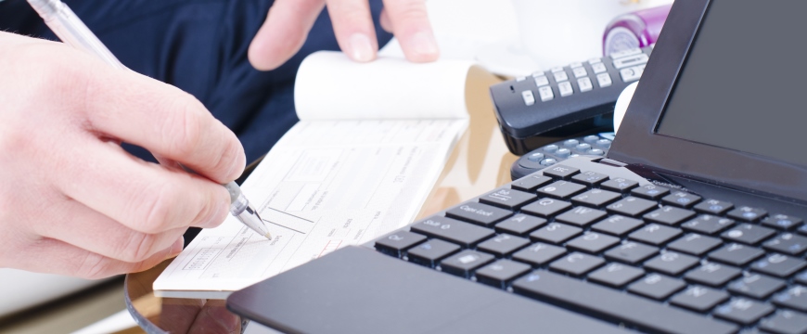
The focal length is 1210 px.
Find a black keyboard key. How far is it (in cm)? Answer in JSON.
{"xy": [453, 230], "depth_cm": 45.8}
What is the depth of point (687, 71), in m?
0.517
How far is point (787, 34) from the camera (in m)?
0.488
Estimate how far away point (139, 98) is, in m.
0.471
